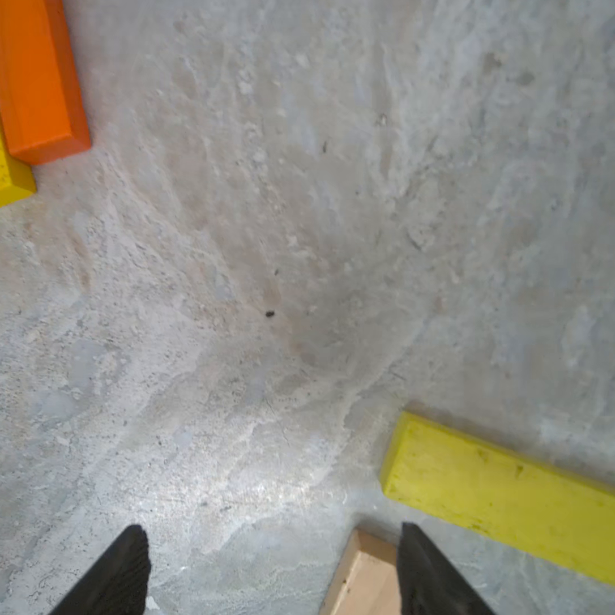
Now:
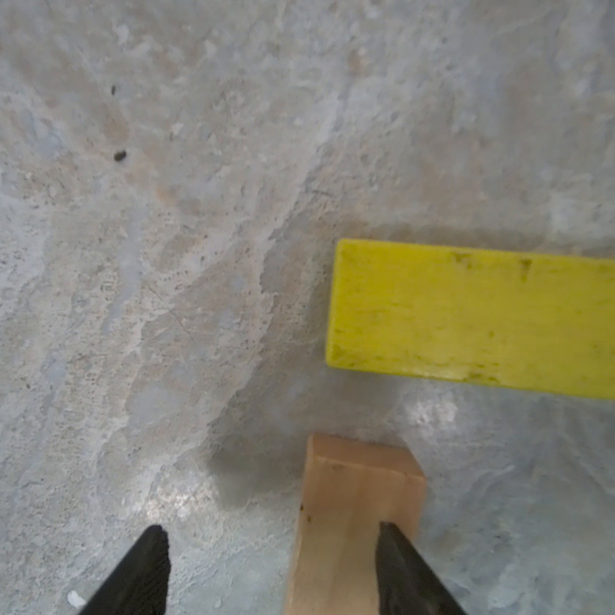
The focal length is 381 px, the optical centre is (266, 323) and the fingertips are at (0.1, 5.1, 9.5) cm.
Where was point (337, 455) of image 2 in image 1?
[374, 552]
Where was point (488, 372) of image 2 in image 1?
[484, 527]
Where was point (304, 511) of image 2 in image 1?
[345, 584]
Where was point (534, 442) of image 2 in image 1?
[503, 572]
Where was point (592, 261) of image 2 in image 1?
[559, 477]
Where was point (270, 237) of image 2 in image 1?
[358, 394]
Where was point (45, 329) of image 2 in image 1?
[184, 408]
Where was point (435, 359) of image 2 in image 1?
[453, 510]
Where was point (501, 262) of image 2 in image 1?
[505, 463]
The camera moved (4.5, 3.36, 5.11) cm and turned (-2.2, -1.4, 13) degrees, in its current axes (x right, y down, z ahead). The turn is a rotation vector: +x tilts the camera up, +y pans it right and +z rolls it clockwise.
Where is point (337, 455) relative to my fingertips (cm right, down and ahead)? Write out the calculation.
Match in image 1: (374, 552)
Lens distortion: small
Corrected for the turn = (374, 552) rotated by (2.2, 1.4, -13) degrees = (428, 504)
Disparity in x = 428 - 337 = 91 px
Pixels from centre = 428 - 266 = 162 px
Depth = (focal length × move right - pixels from centre × move ahead) / disparity = (381 × 4.5 - 162 × 5.11) / 91 = (1714.5 - 827.82) / 91 = 886.68 / 91 = 9.7 cm
Right of the camera ≈ 1.8 cm
Down from the camera ≈ 3.1 cm
From the fingertips = (right, down, depth) - fingertips = (1.8, 3.1, 9.7) - (0.1, 5.1, 9.5) = (1.7, -2.0, 0.2) cm
Between the fingers? maybe
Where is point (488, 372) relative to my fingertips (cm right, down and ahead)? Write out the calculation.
Match in image 1: (484, 527)
Lens distortion: small, but non-square pixels can throw off triangulation
Depth ≈ 9.0 cm
Right of the camera = (x - centre x) × depth / focal length = (488 - 266) × 9.0 / 381 = 5.2 cm
Down from the camera = (y - centre y) × depth / focal length = (372 - 323) × 9.0 / 381 = 1.2 cm
From the fingertips = (right, down, depth) - fingertips = (5.2, 1.2, 9.0) - (0.1, 5.1, 9.5) = (5.1, -3.9, -0.5) cm
Between the fingers? no
